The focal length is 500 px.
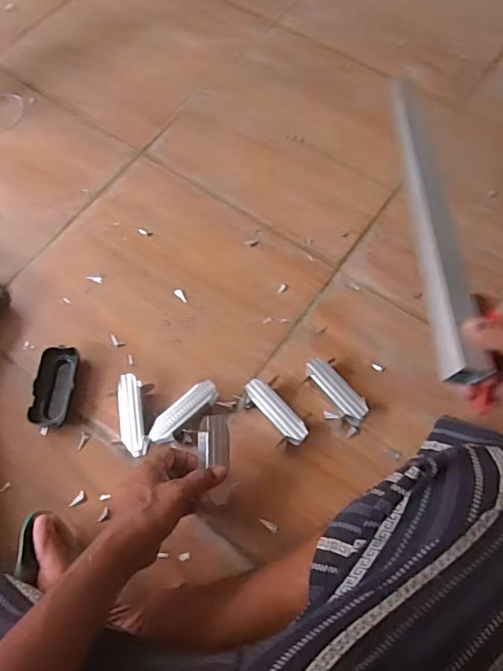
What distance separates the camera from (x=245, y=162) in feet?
2.78

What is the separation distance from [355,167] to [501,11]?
0.52 m

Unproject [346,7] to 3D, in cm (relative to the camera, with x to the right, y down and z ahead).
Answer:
(19.3, -66.7, 102.3)

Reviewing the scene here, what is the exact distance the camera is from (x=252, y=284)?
0.76 m

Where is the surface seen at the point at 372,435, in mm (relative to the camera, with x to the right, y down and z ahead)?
(158, 131, 657)

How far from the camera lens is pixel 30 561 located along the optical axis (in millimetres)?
531

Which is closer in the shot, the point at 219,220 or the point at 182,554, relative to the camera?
the point at 182,554

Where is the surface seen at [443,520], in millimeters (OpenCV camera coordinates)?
(182, 176, 478)

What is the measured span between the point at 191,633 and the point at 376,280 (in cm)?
52.1

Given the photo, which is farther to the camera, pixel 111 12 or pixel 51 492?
pixel 111 12

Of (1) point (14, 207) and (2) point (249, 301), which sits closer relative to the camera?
(2) point (249, 301)

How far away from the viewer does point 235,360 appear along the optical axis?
2.334ft

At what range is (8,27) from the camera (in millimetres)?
998

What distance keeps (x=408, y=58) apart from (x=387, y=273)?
47.6 centimetres

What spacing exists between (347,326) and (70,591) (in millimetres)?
477

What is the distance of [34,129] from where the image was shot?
898 millimetres

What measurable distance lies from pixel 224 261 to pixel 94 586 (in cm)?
47.9

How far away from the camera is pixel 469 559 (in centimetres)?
45.3

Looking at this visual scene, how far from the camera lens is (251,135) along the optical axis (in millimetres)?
872

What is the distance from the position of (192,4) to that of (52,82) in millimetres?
330

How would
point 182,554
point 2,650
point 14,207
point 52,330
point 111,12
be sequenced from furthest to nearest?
1. point 111,12
2. point 14,207
3. point 52,330
4. point 182,554
5. point 2,650

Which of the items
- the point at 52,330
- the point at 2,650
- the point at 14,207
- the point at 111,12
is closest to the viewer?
the point at 2,650

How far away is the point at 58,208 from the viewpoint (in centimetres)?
82.2
